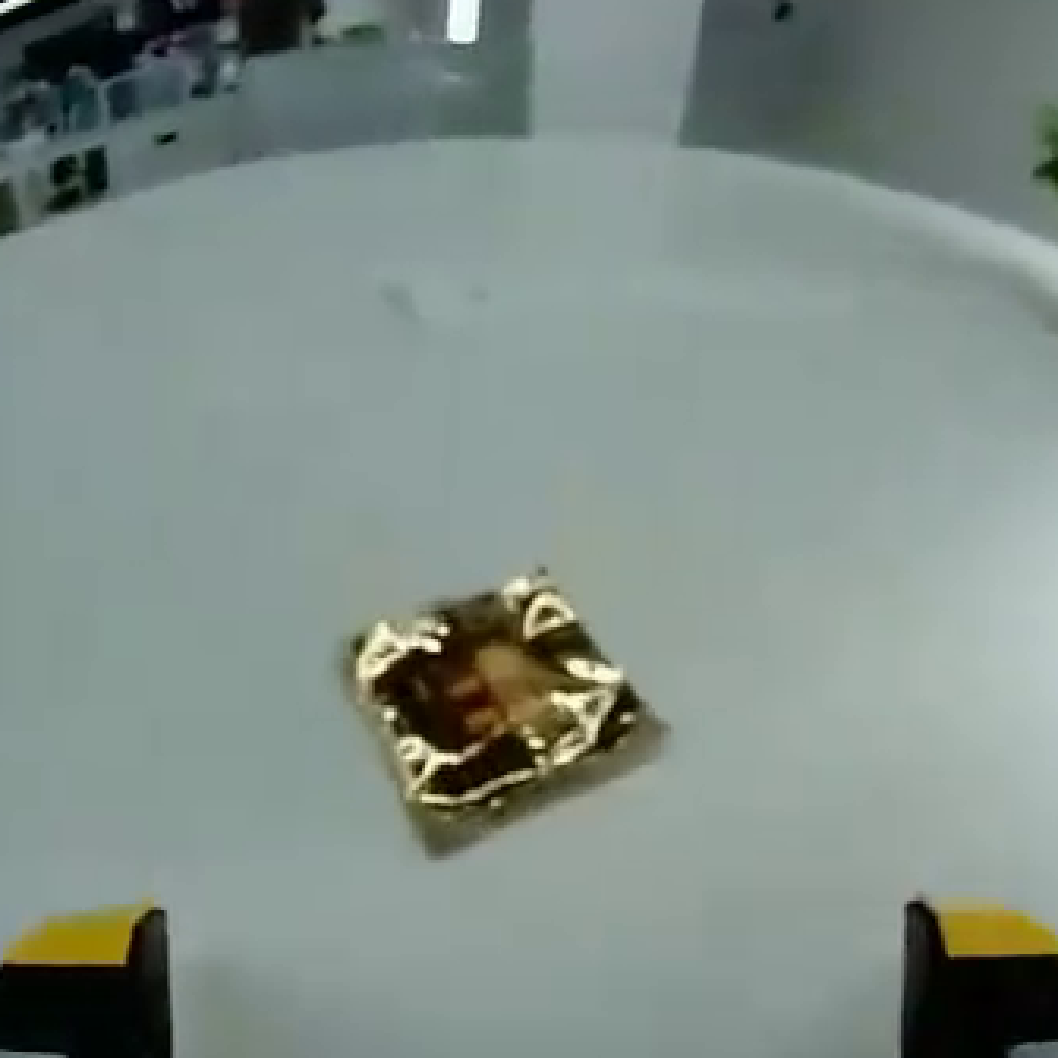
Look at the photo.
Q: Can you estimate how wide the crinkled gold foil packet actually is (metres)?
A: 0.06 m
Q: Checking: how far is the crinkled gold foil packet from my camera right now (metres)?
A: 0.17 m
